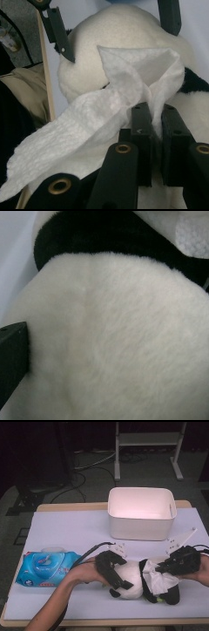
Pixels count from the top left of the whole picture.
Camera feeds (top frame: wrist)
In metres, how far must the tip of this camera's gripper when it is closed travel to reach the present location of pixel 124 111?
0.018

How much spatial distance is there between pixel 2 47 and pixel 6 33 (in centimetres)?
74.3

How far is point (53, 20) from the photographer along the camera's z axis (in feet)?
0.492

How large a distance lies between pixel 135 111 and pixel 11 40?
4.291 ft

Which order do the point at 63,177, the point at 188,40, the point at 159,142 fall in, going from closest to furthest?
the point at 63,177 → the point at 159,142 → the point at 188,40

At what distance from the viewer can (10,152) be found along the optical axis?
1.102 ft

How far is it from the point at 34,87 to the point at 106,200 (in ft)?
1.298

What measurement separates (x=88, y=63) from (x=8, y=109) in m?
0.252

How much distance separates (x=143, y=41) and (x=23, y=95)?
310 millimetres

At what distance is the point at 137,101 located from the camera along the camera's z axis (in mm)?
119

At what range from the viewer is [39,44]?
1.271 meters

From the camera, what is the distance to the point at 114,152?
0.071m

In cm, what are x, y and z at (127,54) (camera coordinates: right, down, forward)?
(1.6, -3.3, 12.5)

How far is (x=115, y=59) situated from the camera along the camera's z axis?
0.123 meters

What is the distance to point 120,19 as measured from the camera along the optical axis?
0.165 meters

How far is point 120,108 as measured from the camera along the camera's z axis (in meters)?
0.128

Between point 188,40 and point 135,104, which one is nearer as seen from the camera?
point 135,104

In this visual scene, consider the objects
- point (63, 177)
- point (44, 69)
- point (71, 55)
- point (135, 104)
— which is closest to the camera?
point (63, 177)

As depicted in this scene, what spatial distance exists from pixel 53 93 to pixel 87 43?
0.133 m

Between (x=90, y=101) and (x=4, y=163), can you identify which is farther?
(x=4, y=163)

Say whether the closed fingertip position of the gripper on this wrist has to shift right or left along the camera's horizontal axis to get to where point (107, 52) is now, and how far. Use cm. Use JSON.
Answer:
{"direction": "left", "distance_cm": 2.3}

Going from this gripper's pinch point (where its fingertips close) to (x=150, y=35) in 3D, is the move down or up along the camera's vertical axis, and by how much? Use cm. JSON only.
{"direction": "up", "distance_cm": 7.0}

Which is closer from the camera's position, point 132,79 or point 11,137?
point 132,79

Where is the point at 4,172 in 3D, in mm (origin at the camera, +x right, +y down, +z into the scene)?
(-155, 108, 322)

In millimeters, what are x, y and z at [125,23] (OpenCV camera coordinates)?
(19, -70, 163)

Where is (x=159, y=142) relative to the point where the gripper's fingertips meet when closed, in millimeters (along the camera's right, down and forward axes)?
(1, 10, -21)

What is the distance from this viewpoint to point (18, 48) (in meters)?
1.272
